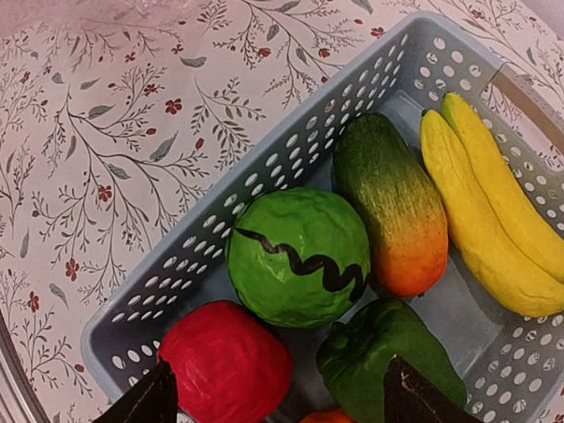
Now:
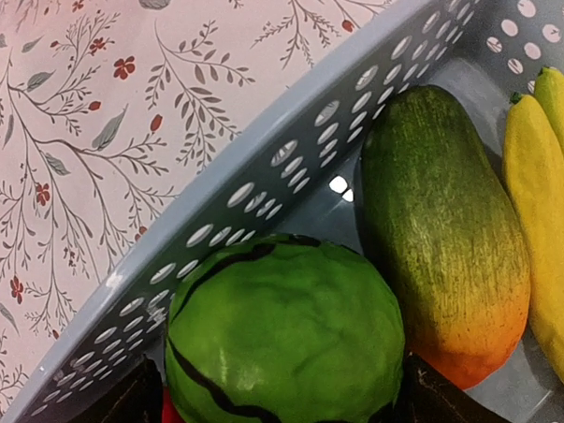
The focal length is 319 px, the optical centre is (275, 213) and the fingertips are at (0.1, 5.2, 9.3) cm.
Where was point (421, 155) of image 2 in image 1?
[363, 146]
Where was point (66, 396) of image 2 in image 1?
[134, 316]
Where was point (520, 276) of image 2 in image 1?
[433, 209]
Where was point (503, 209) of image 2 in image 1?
[416, 172]
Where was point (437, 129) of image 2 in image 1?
[372, 133]
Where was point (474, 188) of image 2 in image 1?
[395, 161]
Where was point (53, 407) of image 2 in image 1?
[123, 325]
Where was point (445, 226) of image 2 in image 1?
[379, 180]
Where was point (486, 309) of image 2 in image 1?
[412, 226]
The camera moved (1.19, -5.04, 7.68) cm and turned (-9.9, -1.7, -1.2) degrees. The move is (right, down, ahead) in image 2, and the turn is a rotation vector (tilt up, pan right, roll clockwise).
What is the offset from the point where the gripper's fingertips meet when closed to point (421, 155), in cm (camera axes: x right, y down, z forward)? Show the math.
In image 1: (363, 146)
Lens distortion: significant, but it mostly cancels in the depth
Corrected for the turn = (363, 146) rotated by (9.9, 1.7, 1.2) degrees = (380, 87)
Parallax in y = 87 − 155 = -68 px
Pixels from centre = 87 − 213 = -126 px
Depth = (focal length × move down − pixels from centre × move ahead) ÷ parallax = (319 × (-5.04) − (-126) × 7.68) ÷ (-68) = (-1607.76 − (-967.68)) ÷ (-68) = -640.08 ÷ (-68) = 9.4 cm
Right of the camera ≈ 4.7 cm
Down from the camera ≈ -1.8 cm
From the fingertips = (right, down, depth) − fingertips = (4.7, -1.8, 9.4) − (0.1, 5.2, 9.3) = (4.6, -7.0, 0.1) cm
Between the fingers? no
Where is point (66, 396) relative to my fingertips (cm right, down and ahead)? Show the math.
In image 1: (134, 316)
Lens distortion: too large to triangulate
Estimated depth ≈ 9.7 cm
Right of the camera ≈ -8.7 cm
Down from the camera ≈ 7.6 cm
From the fingertips = (right, down, depth) − fingertips = (-8.7, 7.6, 9.7) − (0.1, 5.2, 9.3) = (-8.8, 2.4, 0.4) cm
Between the fingers? no
